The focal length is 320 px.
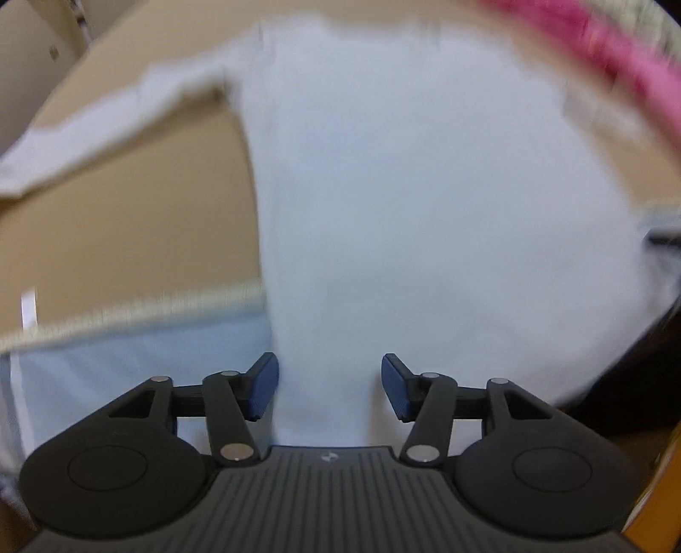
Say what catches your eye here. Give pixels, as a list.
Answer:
- beige wall (30, 55)
- light blue cloth (141, 353)
- white shirt (425, 191)
- tan board (141, 204)
- pink fabric (596, 46)

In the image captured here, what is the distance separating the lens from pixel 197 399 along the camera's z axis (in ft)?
0.28

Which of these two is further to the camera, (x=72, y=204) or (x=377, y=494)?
(x=72, y=204)

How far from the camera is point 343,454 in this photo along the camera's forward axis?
2.49 inches

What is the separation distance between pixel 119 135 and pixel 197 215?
107 millimetres

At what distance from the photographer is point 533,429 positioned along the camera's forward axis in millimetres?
62

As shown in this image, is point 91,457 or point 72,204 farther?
point 72,204

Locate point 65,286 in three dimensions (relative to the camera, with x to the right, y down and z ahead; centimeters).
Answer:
(-17.1, 0.2, 14.5)

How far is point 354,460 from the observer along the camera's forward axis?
6.1 centimetres

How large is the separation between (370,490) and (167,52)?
0.41 meters

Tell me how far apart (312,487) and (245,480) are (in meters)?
0.01

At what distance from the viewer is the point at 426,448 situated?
61 mm

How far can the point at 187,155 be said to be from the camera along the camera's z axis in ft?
0.57

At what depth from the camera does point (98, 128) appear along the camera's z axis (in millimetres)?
175

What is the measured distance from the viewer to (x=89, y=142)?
0.17 m

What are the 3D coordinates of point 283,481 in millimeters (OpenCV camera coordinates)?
(-11, 42, 56)

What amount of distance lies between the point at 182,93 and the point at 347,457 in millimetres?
258
